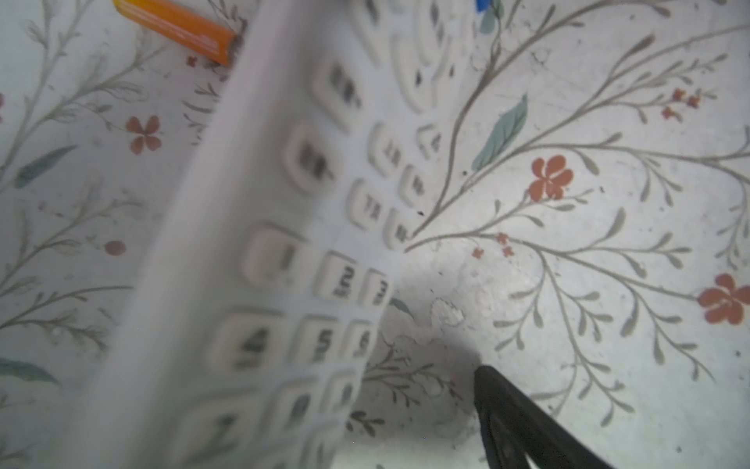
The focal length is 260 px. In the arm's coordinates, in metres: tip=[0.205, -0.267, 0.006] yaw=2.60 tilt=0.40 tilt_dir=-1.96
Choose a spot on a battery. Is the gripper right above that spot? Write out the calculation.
Battery: pixel (174, 28)
Going straight down, the gripper lands at: (351, 376)
Error right in the image ≈ -0.057 m
Error up in the image ≈ 0.113 m
Image right, in the arm's axes = (cos(yaw), sin(yaw)) = (cos(2.60), sin(2.60)) = (-0.857, 0.516)
Image up, in the arm's axes = (-sin(yaw), cos(yaw)) = (-0.516, -0.857)
Move = error right * image right + error up * image up = -0.057 * (-0.857, 0.516) + 0.113 * (-0.516, -0.857) = (-0.009, -0.126) m
New position = tip + move = (0.205, -0.267) + (-0.009, -0.126) = (0.196, -0.393) m
Length of the move = sqrt((-0.009)^2 + (-0.126)^2) = 0.126 m
Lined up (within 0.02 m)? 0.126 >= 0.02, so no
